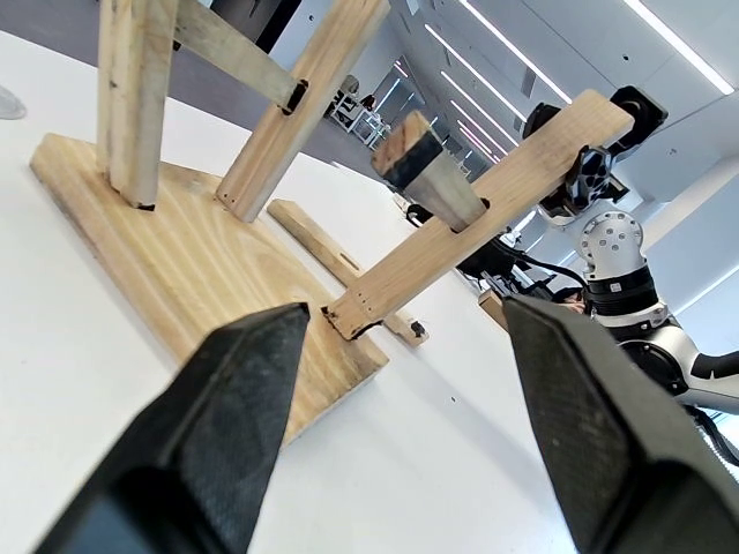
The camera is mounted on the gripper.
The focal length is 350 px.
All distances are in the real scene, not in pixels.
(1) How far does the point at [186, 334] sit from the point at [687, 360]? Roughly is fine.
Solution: 43 cm.
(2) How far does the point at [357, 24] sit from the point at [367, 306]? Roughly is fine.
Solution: 19 cm.
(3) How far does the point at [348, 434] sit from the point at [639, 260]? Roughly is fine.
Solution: 33 cm.
